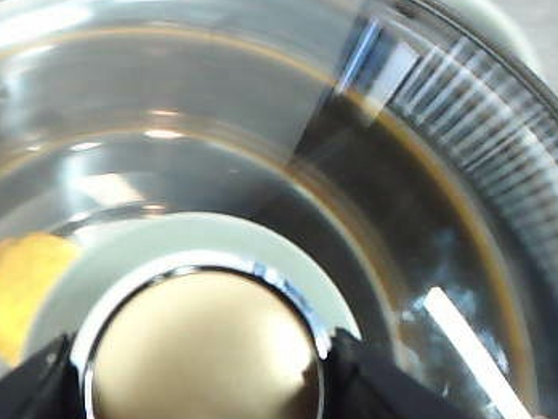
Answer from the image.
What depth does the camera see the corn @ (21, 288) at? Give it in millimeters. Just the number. 214
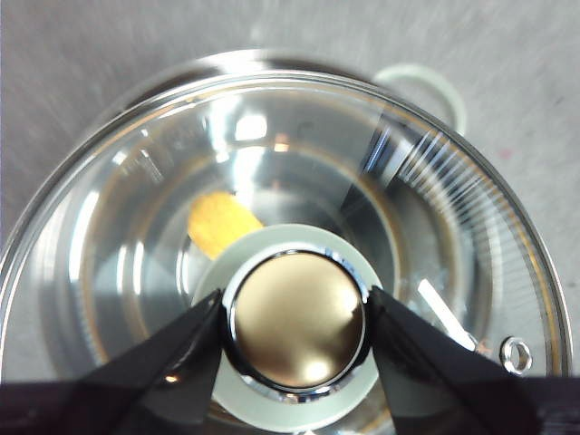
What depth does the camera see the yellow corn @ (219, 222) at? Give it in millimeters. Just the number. 277
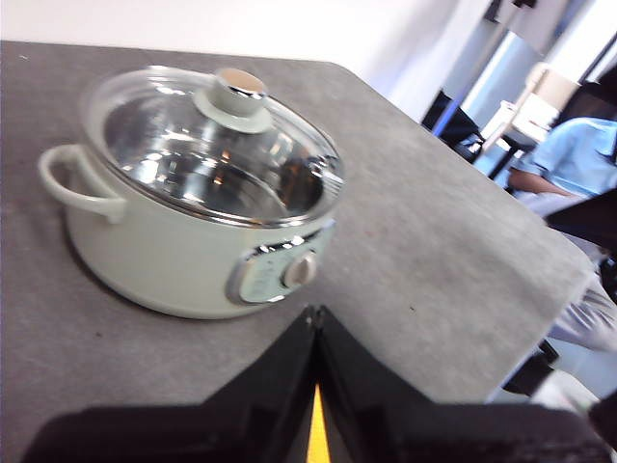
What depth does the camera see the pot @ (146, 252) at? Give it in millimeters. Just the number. 338
